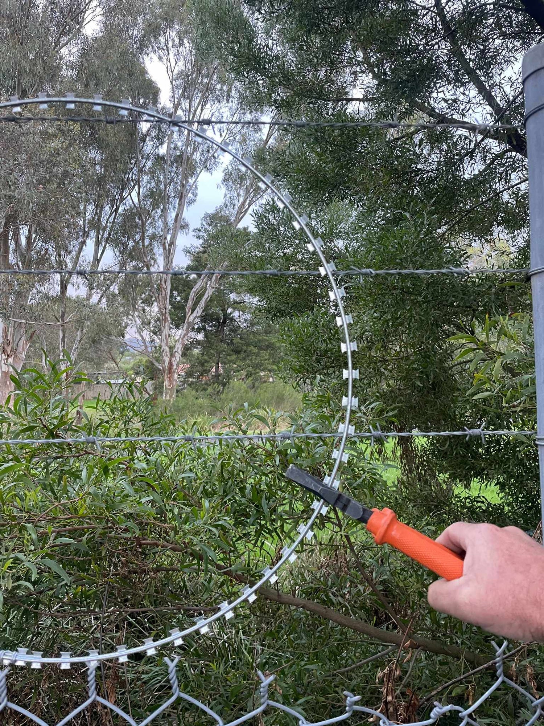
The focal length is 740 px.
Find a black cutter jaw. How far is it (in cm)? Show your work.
Pixel: (329, 494)
Edge pixels: (287, 469), (369, 518)
Apparent size = √((369 − 287)² + (518 − 469)²) = 96 px
Real size ≈ 9.5 cm
Depth = focal length × real size / apparent size = 740 × 9.5 / 96 = 73.2 cm
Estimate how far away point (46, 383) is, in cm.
94.1
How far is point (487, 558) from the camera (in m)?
0.680
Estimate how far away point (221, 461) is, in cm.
98.5
